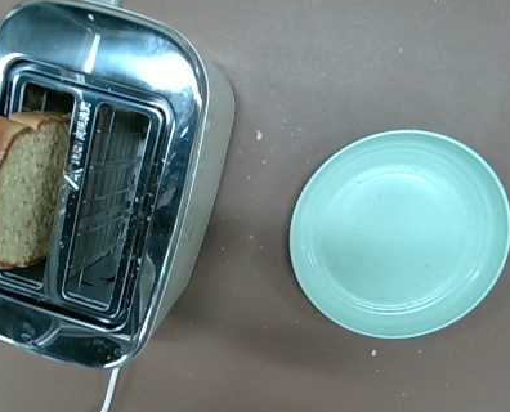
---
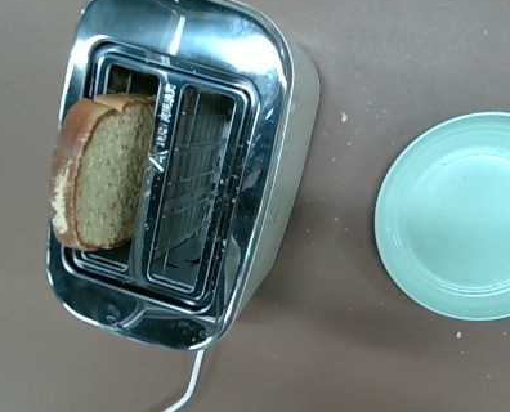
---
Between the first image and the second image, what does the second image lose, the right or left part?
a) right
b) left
a)
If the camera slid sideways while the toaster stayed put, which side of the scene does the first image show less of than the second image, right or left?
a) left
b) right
a)
